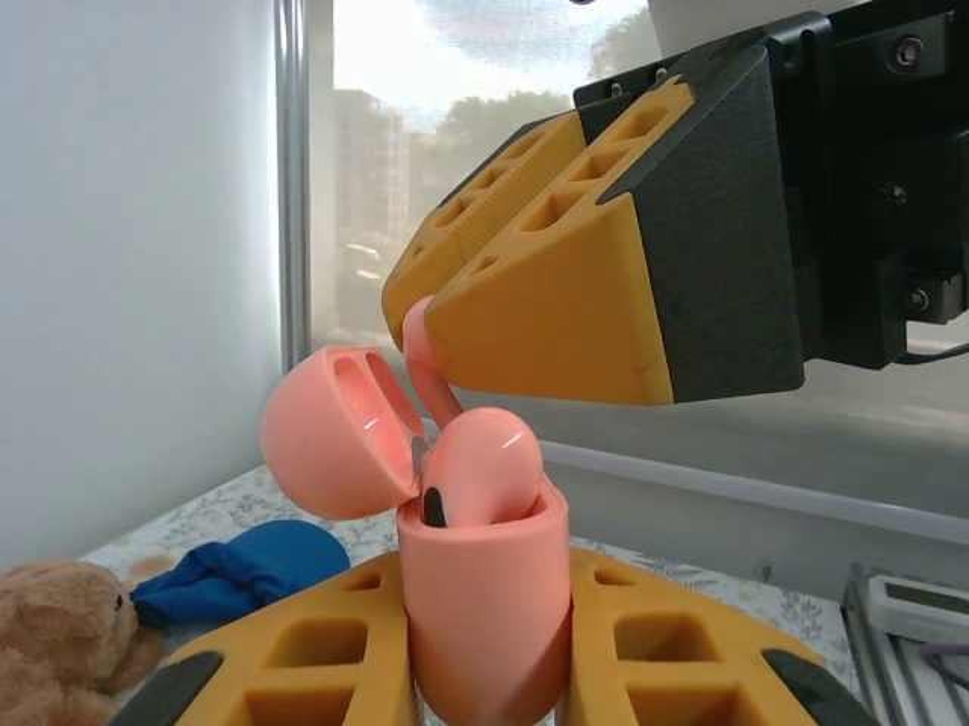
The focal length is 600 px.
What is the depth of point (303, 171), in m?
0.785
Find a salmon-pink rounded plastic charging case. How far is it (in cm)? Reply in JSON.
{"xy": [486, 589], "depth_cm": 6.6}
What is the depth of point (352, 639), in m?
0.071
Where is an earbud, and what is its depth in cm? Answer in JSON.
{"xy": [486, 468], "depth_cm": 7.2}
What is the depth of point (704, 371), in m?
0.101
